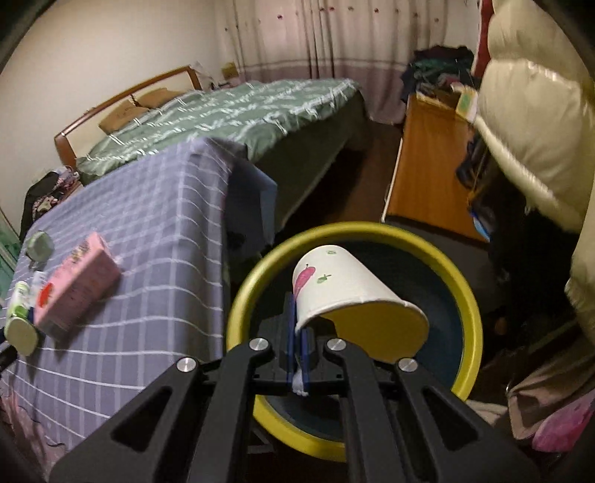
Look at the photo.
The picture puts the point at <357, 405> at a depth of 49 mm.
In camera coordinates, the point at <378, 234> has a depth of 239 mm.
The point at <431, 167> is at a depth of 547 mm.
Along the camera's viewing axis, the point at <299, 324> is 98 mm out.
